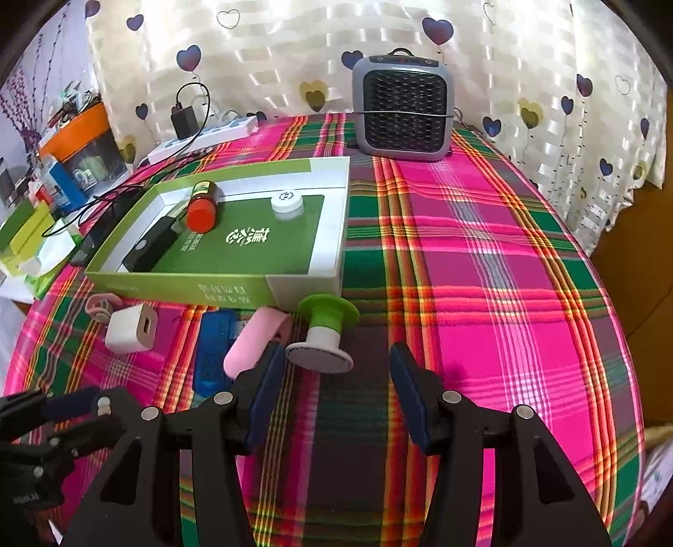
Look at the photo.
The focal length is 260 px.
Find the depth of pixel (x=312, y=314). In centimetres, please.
13.2 cm
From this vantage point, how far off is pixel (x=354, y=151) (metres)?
0.304 m
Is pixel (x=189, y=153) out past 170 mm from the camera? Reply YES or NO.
YES
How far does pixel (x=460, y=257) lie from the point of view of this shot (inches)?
7.0 in
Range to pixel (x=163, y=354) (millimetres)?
145 mm
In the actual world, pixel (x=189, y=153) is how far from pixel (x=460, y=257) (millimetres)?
503 mm
